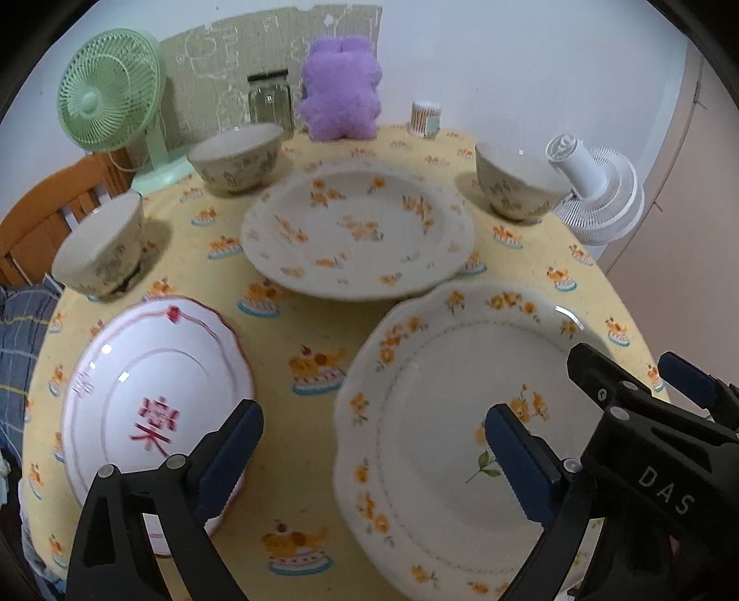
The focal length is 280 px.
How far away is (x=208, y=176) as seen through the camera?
0.253 metres

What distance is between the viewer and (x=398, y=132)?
1.507ft

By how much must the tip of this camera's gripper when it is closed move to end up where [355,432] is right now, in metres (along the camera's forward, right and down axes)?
(0.000, -0.008, 0.019)

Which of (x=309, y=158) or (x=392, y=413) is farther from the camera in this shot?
(x=309, y=158)

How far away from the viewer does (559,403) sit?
0.551ft

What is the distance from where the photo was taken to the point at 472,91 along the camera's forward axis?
440mm

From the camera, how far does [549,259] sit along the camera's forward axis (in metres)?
0.270

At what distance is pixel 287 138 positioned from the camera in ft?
1.370

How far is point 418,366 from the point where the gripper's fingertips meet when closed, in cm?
4.6

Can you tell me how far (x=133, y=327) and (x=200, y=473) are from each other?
6.80 inches

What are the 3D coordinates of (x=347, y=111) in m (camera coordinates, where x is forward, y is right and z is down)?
(0.368, -0.041, -0.344)

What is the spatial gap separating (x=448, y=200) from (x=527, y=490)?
0.255m

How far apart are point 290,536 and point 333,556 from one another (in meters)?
0.026

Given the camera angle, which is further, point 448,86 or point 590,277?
point 448,86

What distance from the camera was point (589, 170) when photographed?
427 mm

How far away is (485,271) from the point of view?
0.810 ft

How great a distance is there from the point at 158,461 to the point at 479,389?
21.6 centimetres

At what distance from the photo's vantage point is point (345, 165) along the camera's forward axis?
28.8 centimetres

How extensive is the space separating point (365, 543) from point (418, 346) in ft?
0.376

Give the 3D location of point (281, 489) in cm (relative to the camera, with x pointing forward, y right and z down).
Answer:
(13.8, -5.3, 9.6)

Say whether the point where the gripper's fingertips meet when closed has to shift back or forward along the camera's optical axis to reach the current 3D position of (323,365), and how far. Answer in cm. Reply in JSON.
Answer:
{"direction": "forward", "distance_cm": 5.6}

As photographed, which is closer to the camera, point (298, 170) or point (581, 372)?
point (581, 372)

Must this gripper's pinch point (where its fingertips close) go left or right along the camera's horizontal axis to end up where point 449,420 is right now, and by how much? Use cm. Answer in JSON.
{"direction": "right", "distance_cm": 4.5}

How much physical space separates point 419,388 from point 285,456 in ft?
0.295

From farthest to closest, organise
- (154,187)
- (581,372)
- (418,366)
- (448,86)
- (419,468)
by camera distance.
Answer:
(448,86)
(154,187)
(418,366)
(419,468)
(581,372)

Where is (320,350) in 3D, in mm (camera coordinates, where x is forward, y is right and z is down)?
(192, -35, 19)

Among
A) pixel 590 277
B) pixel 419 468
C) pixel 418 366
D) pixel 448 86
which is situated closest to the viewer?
pixel 419 468
